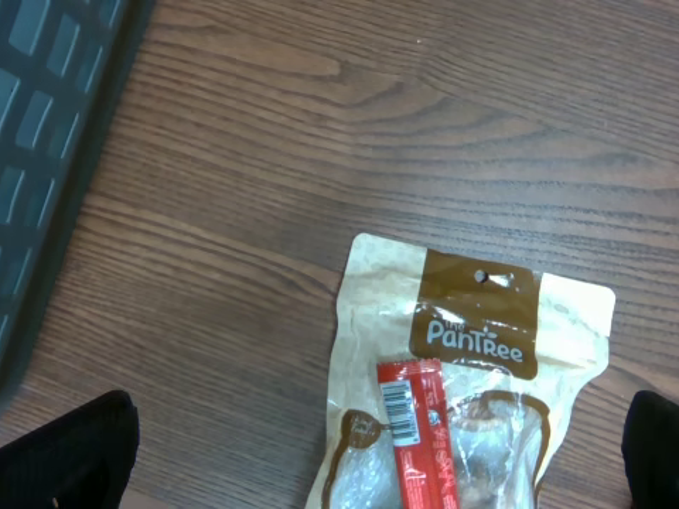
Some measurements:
Question: With 70 mm more along my pointing direction, would I still be short of the snack pouch? Yes or no?
Answer: yes

Question: Does the snack pouch appear on the left or right relative to the tool tip? Tell me briefly.
Answer: From the hand's current position, the snack pouch is to the right.

